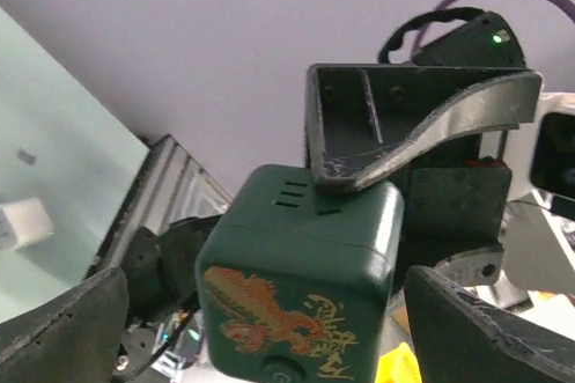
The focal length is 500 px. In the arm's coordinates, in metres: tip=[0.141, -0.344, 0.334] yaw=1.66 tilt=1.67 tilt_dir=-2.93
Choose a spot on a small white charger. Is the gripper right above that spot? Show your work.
Small white charger: pixel (15, 225)
Where the gripper would land: (264, 274)
Offset right in the image ≈ 0.005 m (measured parallel to the ground, though from here the point appears left of the landing spot)
Offset up in the image ≈ 0.233 m
Image right, in the arm's axes = (cos(yaw), sin(yaw)) = (cos(1.66), sin(1.66)) = (-0.089, 0.996)
Image up, in the arm's axes = (-sin(yaw), cos(yaw)) = (-0.996, -0.089)
Move = offset right * image right + offset up * image up = 0.005 * (-0.089, 0.996) + 0.233 * (-0.996, -0.089) = (-0.233, -0.016) m
New position = tip + move = (0.141, -0.344) + (-0.233, -0.016) = (-0.092, -0.360) m
Distance to move = sqrt((-0.233)^2 + (-0.016)^2) = 0.234 m
Lined up (within 0.02 m)? 0.234 >= 0.02, so no
